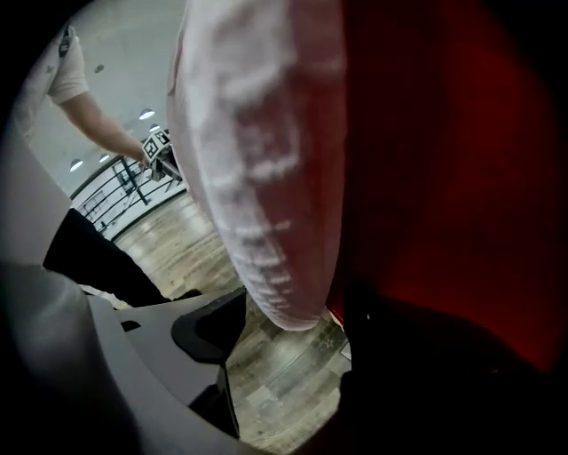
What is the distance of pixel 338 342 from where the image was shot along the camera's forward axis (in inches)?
17.39

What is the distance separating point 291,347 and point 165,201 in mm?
2463

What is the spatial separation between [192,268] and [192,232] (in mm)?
422

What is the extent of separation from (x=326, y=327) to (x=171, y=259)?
116.6 centimetres

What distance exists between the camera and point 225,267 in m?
0.786

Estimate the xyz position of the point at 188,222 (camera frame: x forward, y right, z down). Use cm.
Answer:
(117.5, -102.2, -4.1)

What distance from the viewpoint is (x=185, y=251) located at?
0.902 metres

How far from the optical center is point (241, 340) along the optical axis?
478 millimetres

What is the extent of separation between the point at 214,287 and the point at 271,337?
43.0 centimetres

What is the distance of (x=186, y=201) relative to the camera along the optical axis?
60.10 inches

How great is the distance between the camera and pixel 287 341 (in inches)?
18.55

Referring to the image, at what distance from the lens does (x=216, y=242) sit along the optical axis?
95.1 cm

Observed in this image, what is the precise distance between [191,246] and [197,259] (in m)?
0.180

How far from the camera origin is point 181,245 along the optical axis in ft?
3.115

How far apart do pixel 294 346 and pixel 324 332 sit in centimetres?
14.1

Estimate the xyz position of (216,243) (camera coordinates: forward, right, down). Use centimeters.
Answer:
(94.2, -54.9, 12.5)

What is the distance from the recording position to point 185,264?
2.658ft

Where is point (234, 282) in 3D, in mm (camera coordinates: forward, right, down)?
(710, -315, 320)
